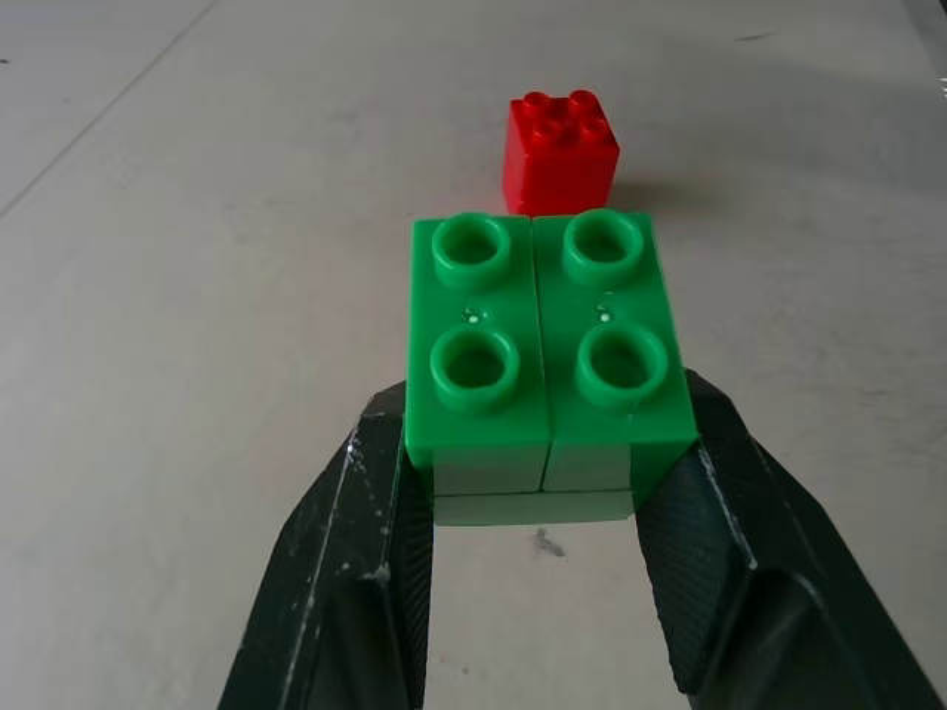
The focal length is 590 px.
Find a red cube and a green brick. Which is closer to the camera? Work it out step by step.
Red cube: at (560, 161), depth ≈ 18.1 cm
Green brick: at (475, 407), depth ≈ 6.8 cm
Depths: 6.8 < 18.1
Answer: green brick
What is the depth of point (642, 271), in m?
0.077
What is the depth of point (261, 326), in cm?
18.2
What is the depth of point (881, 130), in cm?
24.5
